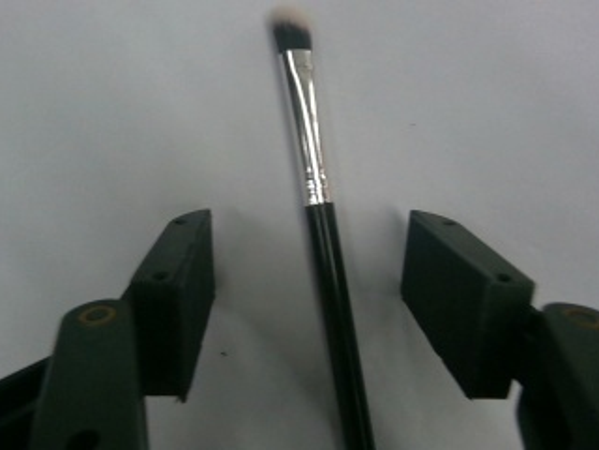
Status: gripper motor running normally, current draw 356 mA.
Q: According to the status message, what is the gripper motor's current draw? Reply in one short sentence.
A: The gripper motor is drawing 356 mA.
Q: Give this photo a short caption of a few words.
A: Makeup brush between gripper jaws
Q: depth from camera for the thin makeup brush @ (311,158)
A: Roughly 11.0 cm.
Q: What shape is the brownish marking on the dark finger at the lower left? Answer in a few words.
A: A small round ring
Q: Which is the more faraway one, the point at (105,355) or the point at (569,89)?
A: The point at (569,89).
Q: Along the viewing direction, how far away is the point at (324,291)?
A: Roughly 10.7 cm.
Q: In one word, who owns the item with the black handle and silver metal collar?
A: Unknown
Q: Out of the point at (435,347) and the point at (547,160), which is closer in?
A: The point at (435,347).
